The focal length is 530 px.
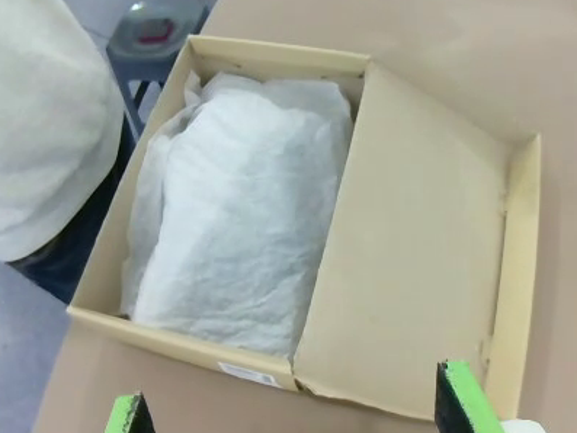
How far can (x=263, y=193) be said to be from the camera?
0.508 meters

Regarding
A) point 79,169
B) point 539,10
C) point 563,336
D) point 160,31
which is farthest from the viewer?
point 160,31

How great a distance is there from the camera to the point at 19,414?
4.791 ft

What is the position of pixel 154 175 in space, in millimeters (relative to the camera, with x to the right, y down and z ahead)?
(-136, -42, 527)

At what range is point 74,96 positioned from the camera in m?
0.547

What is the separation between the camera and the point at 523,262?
0.508 m

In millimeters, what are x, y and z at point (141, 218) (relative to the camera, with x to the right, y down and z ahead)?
(-145, 2, 510)

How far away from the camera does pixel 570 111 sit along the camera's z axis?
62.0 centimetres

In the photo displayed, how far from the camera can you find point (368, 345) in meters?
0.428

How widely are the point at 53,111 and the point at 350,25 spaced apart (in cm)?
42.0

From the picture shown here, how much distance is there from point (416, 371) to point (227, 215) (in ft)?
0.740

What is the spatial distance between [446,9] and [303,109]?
0.322m

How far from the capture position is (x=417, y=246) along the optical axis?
48.2 cm

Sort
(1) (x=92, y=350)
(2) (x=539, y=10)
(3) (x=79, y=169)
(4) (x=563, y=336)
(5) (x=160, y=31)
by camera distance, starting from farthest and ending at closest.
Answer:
(5) (x=160, y=31) → (2) (x=539, y=10) → (3) (x=79, y=169) → (1) (x=92, y=350) → (4) (x=563, y=336)

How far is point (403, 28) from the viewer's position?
701 millimetres

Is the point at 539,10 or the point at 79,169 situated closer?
the point at 79,169

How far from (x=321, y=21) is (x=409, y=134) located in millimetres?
295

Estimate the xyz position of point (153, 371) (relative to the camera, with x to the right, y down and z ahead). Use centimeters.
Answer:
(-14.3, 16.4, 53.2)

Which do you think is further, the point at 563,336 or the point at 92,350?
the point at 92,350

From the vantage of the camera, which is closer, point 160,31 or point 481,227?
point 481,227

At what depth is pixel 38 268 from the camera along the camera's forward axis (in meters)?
0.674

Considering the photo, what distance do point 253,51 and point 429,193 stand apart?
0.802ft

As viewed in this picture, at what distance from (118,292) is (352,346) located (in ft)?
0.822
